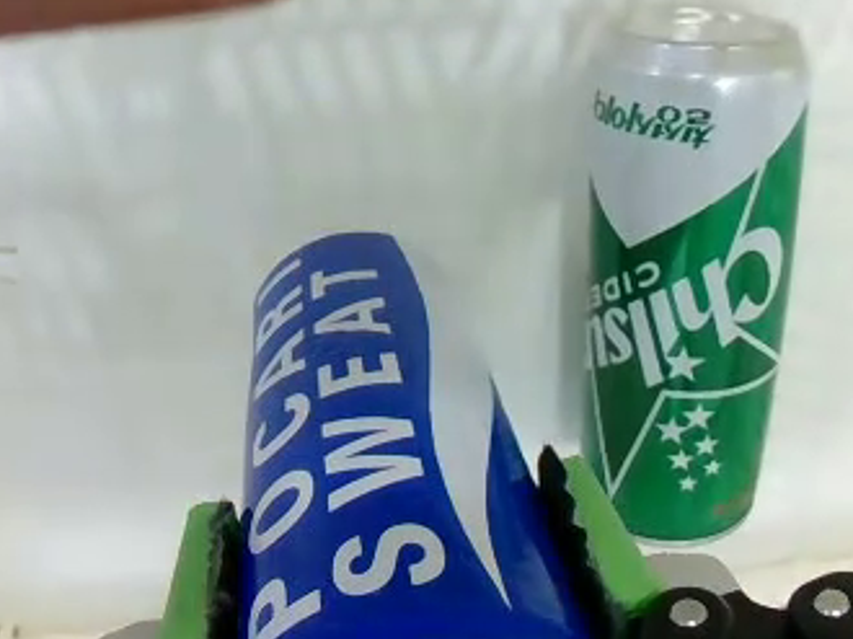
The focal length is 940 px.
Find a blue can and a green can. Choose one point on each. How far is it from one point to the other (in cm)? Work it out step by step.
Blue can: at (376, 508), depth: about 11.7 cm
Green can: at (691, 309), depth: about 20.5 cm
Difference in the image plane: about 8.0 cm
Depth difference = 20.5 - 11.7 = 8.8 cm
Distance = sqrt(difference in the image plane^2 + depth difference^2) = sqrt(8.0^2 + 8.8^2) = 11.9 cm
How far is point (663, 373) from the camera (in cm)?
21.5
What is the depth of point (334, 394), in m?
0.144
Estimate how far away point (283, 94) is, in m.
0.234
